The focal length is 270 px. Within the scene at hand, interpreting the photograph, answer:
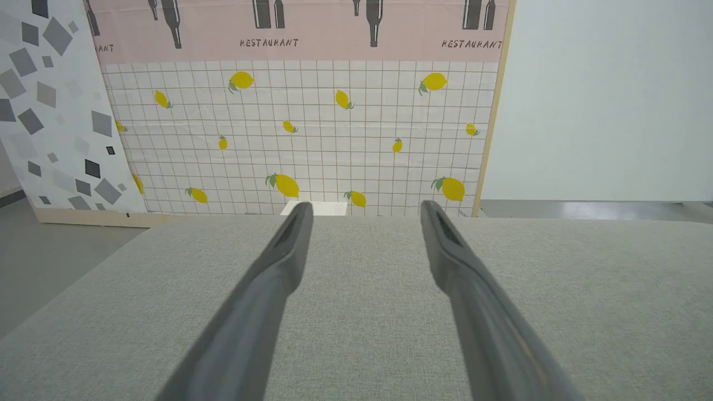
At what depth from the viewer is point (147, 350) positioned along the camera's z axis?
24.5cm

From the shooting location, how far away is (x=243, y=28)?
809mm

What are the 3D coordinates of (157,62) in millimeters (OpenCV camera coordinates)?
(-631, -418, 861)

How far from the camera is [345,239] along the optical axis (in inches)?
16.16

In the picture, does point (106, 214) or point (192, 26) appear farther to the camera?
point (106, 214)

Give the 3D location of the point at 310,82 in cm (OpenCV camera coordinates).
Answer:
(-13.8, -34.8, 86.9)

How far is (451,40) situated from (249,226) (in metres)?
0.774

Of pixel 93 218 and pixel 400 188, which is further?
pixel 93 218

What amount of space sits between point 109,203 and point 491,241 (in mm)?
1410

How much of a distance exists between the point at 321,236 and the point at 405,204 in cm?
66.3

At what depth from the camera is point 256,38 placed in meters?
0.821

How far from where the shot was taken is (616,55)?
3.035ft

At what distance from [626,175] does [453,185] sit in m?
0.815

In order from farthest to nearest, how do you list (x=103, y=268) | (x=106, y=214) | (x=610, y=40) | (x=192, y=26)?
(x=106, y=214) → (x=610, y=40) → (x=192, y=26) → (x=103, y=268)

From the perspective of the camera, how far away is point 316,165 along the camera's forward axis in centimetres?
98.9

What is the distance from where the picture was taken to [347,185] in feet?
3.333

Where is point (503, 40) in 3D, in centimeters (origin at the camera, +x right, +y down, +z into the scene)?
(44.6, -45.1, 79.8)

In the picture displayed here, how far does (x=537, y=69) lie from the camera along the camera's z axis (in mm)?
965

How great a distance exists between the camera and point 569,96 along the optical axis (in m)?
0.996

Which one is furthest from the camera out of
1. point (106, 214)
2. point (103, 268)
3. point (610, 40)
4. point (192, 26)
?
point (106, 214)

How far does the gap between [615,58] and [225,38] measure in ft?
4.385

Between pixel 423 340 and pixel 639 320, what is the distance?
0.228 m
